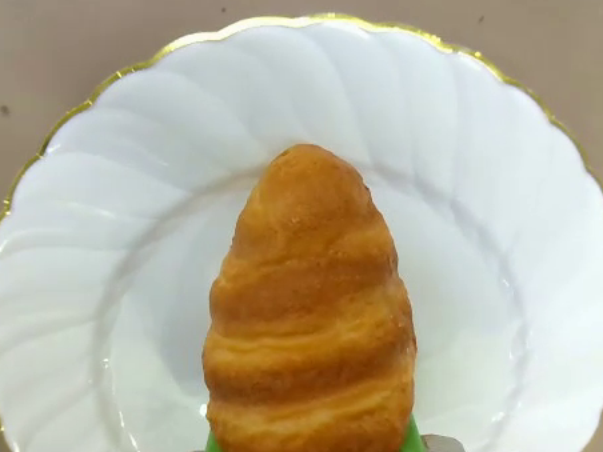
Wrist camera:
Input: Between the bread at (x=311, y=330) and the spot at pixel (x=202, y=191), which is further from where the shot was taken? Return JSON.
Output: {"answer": "spot at pixel (x=202, y=191)"}
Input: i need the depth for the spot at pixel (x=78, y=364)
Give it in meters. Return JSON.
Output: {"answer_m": 0.138}
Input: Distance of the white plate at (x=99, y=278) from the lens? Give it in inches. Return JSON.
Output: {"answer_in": 5.2}
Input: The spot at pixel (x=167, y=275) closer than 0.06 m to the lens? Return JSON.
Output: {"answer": false}
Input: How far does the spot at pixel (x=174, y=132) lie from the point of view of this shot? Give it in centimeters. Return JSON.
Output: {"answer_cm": 12.5}
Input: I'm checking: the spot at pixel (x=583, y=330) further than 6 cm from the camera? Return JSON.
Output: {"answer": true}
